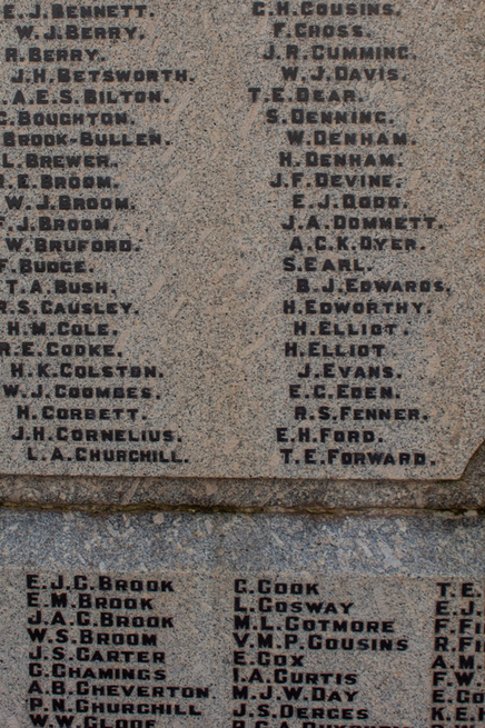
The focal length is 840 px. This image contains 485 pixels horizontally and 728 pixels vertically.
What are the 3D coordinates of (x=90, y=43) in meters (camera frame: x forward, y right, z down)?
(2.23, -0.42, -0.89)

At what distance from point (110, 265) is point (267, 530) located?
861 mm

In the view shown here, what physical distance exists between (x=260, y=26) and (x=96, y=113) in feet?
1.69

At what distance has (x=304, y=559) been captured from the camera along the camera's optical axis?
2.35 meters

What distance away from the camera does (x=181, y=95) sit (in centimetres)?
225

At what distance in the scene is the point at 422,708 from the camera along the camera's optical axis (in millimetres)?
2429

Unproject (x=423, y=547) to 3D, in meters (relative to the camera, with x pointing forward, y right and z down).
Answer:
(2.37, 0.49, 0.49)

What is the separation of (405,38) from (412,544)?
1.39 meters

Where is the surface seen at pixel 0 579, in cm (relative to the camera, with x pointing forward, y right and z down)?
(233, -66, 58)

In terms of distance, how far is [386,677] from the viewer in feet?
7.89

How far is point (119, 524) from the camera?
2.42 metres

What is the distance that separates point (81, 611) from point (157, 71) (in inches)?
58.9

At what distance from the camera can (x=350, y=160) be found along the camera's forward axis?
2290 millimetres

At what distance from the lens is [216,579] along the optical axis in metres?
2.32

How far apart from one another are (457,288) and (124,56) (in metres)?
1.13

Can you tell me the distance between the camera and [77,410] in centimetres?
241

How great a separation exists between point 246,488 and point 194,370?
0.37 meters

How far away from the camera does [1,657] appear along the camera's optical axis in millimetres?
2394
